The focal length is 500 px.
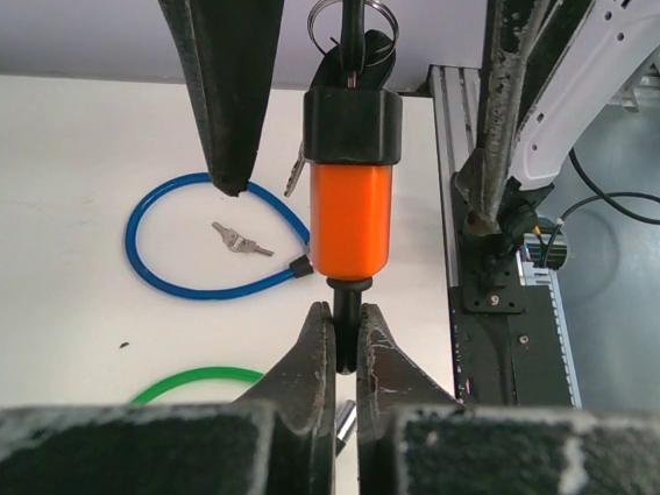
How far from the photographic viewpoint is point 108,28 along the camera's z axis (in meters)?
0.74

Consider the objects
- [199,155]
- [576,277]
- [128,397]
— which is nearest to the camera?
[128,397]

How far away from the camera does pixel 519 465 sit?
0.102ft

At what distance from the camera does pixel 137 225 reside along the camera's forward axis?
0.62 m

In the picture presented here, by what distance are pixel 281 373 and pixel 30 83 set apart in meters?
0.83

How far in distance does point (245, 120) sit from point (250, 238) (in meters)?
0.47

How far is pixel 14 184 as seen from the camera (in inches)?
25.93

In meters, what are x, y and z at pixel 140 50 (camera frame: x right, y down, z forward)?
(-0.287, -0.298, 0.773)

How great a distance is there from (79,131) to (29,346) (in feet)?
1.02

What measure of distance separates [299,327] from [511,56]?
47.4 centimetres

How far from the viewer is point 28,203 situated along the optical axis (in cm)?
64.3

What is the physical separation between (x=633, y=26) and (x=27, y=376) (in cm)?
63.4

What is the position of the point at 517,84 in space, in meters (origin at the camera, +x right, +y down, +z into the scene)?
(0.041, -0.036, 0.108)

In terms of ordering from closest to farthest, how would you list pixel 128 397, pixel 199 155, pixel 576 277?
pixel 128 397, pixel 576 277, pixel 199 155

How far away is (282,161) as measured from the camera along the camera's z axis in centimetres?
67.7

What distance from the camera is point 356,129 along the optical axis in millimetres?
108

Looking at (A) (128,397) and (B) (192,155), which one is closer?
(A) (128,397)

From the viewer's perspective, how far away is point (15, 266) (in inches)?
23.45

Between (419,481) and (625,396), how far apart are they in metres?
0.59

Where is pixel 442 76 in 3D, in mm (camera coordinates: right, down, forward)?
(174, -263, 763)

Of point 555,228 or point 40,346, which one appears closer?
point 40,346

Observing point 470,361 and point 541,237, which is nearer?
point 470,361

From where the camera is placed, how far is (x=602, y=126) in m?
0.71
